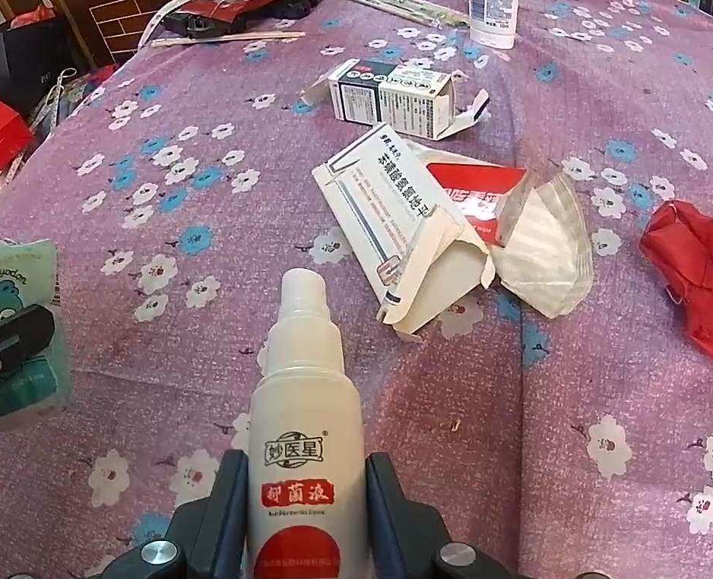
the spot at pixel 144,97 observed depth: 0.392m
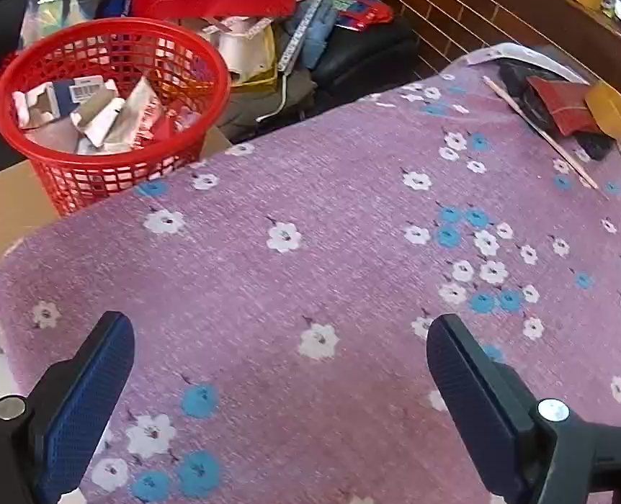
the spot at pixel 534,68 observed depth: 0.498m
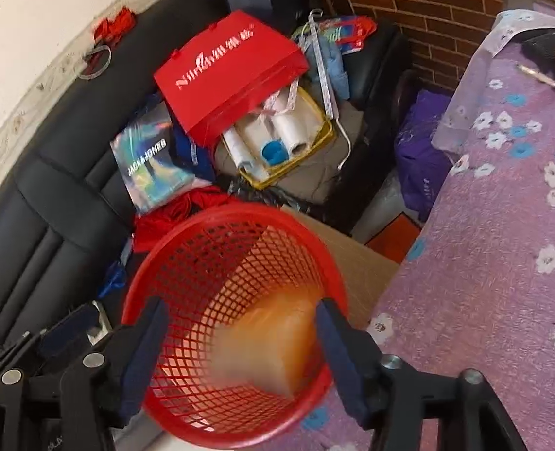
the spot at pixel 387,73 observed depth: 0.749m
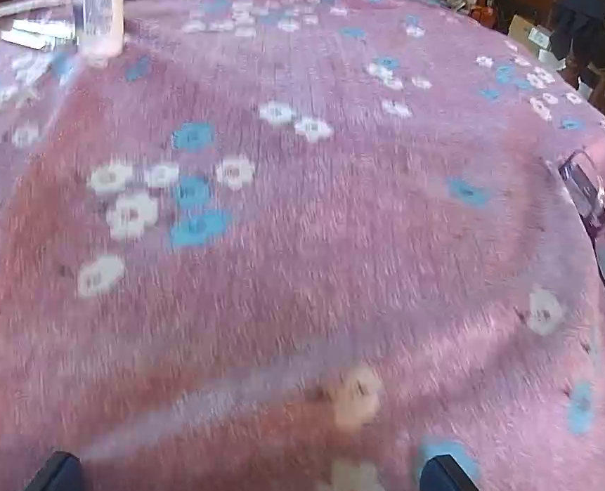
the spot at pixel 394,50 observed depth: 0.384m
